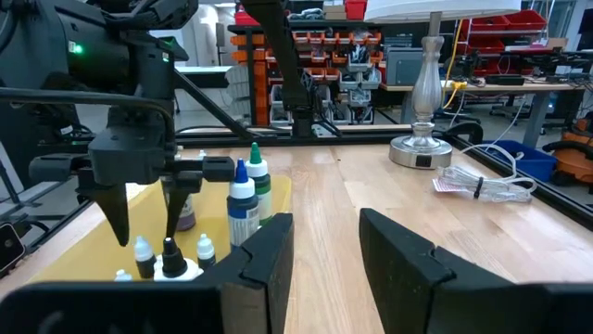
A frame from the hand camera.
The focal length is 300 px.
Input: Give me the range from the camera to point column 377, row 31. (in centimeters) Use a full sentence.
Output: Point column 377, row 31 lies at roughly 211.5 centimeters from the camera.
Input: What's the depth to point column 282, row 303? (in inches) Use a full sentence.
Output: Point column 282, row 303 lies at roughly 3.0 inches from the camera.
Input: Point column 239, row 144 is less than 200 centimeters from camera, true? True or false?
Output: true
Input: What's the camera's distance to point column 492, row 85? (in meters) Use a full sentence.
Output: In camera coordinates, point column 492, row 85 has a depth of 2.221 meters.
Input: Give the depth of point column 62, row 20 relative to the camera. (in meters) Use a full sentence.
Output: Relative to the camera, point column 62, row 20 sits at a depth of 0.199 meters.
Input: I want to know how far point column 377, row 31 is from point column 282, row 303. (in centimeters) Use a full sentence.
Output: Point column 377, row 31 and point column 282, row 303 are 234.3 centimeters apart.
